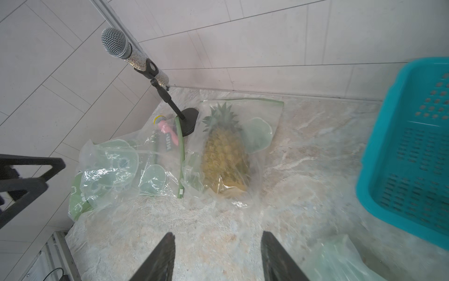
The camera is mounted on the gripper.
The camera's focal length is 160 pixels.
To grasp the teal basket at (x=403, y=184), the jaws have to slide right.
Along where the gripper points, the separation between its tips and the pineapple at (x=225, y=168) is 19.9 cm.
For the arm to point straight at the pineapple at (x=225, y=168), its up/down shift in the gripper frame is 8.2 cm down.
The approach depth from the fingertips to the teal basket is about 15.7 cm.
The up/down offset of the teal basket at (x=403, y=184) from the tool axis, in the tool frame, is 8.4 cm down.
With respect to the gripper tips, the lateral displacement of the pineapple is 1.3 cm to the right.
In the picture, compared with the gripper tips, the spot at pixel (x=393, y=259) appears lower.
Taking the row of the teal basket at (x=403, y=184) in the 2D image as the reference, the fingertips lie below it.
